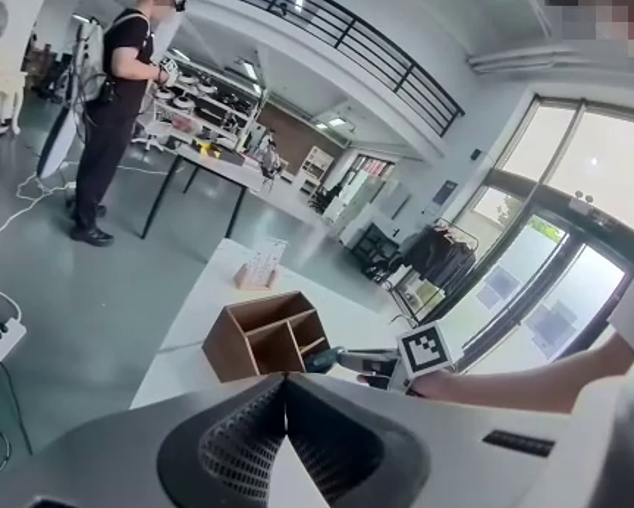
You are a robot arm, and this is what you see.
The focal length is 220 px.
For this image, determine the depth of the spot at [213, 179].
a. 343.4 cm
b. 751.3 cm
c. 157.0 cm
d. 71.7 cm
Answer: a
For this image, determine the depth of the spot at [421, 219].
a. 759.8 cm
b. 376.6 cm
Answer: b
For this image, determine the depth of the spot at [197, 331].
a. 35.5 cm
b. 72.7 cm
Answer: a
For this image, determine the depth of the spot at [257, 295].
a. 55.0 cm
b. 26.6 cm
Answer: a
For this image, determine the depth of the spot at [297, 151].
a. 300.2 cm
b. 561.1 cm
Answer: b
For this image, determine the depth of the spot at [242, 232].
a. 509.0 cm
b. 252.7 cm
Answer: b
